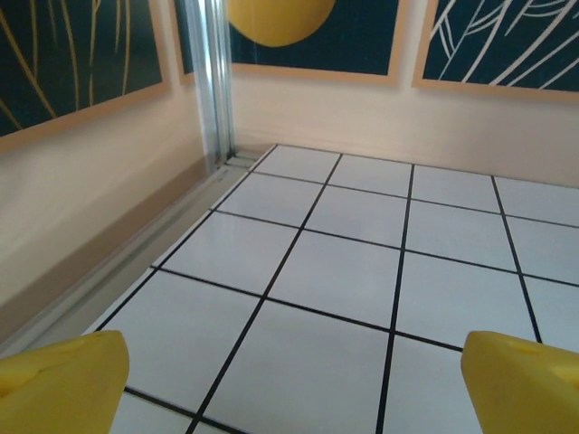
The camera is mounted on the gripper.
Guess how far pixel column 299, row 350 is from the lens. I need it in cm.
24.3cm
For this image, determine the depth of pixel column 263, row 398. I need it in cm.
21.4cm
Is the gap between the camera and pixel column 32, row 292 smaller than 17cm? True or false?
false
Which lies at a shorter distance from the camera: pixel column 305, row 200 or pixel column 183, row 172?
pixel column 305, row 200
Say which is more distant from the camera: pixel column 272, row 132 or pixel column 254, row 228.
pixel column 272, row 132
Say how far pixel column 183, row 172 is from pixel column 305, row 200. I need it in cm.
20.0cm
